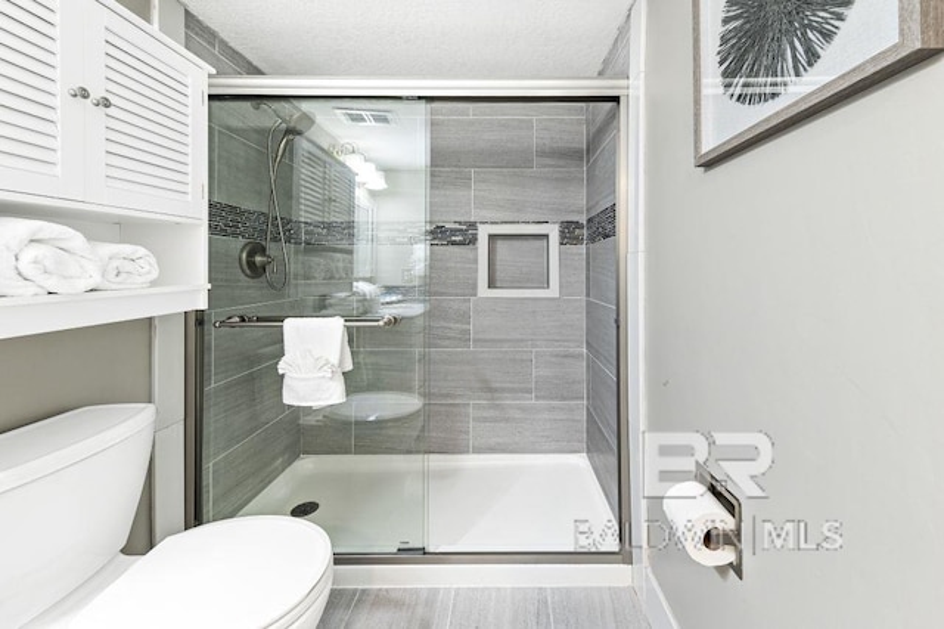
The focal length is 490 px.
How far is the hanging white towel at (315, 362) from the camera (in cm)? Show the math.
Edge pixels: (315, 317), (315, 408)
Real size ~ 33.8 cm
Size in the image = 408 - 317 = 91 px
Distance = focal length * real size / size in the image = 490 * 33.8 / 91 = 182.0 cm
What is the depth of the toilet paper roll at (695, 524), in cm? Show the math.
Edge pixels: (681, 482), (726, 565)
Real size ~ 19.9 cm
Size in the image = sqrt((726 - 681)**2 + (565 - 482)**2) = 94 px
Distance = focal length * real size / size in the image = 490 * 19.9 / 94 = 103.7 cm
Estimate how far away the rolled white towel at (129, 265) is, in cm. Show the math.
Edge pixels: (99, 265), (159, 266)
Real size ~ 15.0 cm
Size in the image = sqrt((159 - 99)**2 + (266 - 265)**2) = 60 px
Distance = focal length * real size / size in the image = 490 * 15.0 / 60 = 122.5 cm
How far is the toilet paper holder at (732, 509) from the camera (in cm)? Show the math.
Edge pixels: (698, 463), (742, 579)
Real size ~ 26.3 cm
Size in the image = sqrt((742 - 698)**2 + (579 - 463)**2) = 124 px
Distance = focal length * real size / size in the image = 490 * 26.3 / 124 = 103.9 cm
